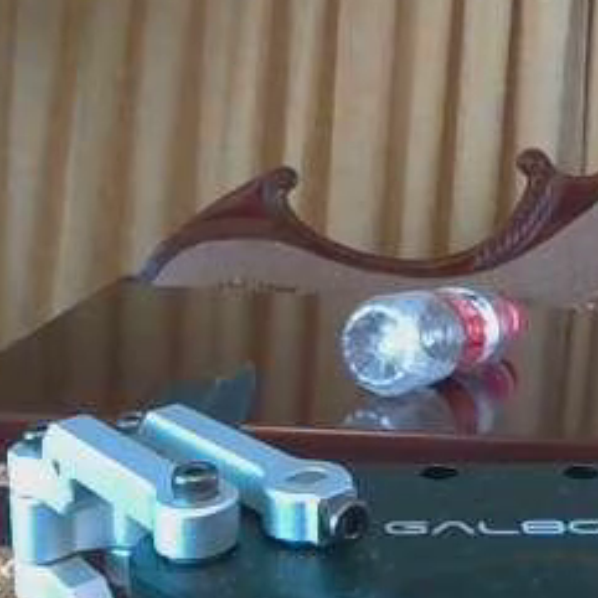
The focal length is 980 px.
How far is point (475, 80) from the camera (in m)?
2.730
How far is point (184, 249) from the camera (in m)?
2.107
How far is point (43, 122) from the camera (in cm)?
264.1
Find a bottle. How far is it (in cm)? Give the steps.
Position in the image: (403, 341)
Edges: (421, 291), (443, 378)
Span in pixels = √((443 - 421)² + (378 - 291)²) = 90 px
True span ≈ 5.8 cm
Depth = focal length × true span / span in pixels = 980 × 5.8 / 90 = 63.2 cm
